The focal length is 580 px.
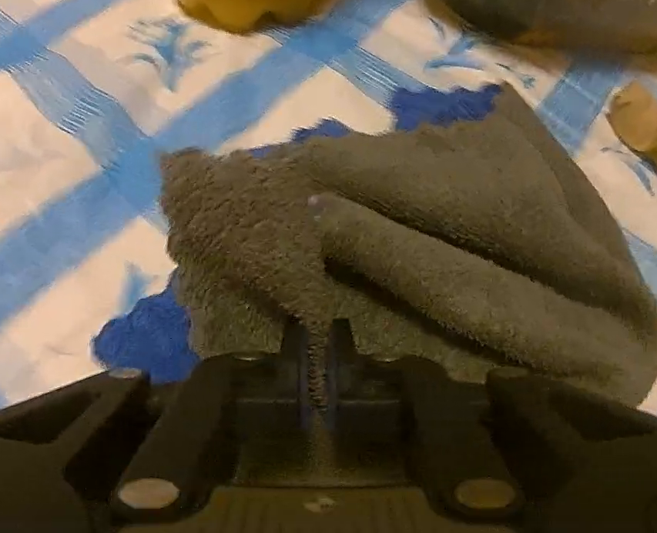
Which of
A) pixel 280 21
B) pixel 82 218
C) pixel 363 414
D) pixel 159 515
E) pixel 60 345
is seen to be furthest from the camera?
pixel 280 21

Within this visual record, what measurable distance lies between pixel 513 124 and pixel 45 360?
196 mm

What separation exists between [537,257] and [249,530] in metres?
0.140

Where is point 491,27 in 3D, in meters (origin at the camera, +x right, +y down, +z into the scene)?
(0.087, -0.123, 0.273)

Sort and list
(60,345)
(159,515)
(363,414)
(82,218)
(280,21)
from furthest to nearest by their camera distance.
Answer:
(280,21)
(82,218)
(60,345)
(363,414)
(159,515)

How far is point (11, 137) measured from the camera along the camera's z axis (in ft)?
0.716

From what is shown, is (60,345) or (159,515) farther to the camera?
(60,345)

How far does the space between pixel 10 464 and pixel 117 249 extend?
0.148 meters

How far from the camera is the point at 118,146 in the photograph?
223 mm

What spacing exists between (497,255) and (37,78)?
21.5 centimetres

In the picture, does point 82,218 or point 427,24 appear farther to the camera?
point 427,24

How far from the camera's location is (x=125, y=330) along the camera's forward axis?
188mm

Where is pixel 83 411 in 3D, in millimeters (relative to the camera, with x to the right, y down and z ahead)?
(-38, 24, 82)

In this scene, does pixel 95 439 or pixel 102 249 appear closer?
pixel 95 439

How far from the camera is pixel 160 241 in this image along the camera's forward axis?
207 mm

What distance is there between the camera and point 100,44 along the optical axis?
0.249m

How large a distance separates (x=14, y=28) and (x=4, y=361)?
0.179 metres

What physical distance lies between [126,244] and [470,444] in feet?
0.542

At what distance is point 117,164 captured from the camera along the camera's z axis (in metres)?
0.219

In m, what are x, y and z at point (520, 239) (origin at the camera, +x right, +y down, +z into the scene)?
(0.060, -0.007, 0.173)

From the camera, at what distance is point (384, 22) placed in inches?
10.84

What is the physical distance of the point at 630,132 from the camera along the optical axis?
252mm

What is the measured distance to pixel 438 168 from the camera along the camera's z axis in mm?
184
